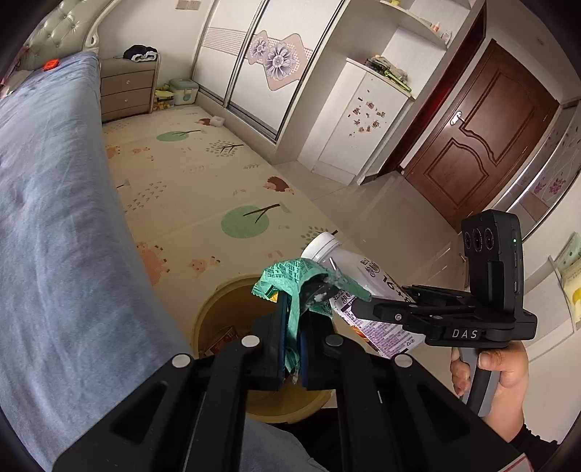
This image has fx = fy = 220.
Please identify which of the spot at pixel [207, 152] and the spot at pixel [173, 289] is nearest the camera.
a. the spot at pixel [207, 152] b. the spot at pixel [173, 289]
b.
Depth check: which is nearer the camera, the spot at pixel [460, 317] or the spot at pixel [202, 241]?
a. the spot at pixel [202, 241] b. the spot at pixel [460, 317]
b.
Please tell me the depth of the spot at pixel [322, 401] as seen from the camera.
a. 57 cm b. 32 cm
b.
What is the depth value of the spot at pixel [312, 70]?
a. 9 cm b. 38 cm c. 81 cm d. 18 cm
c.
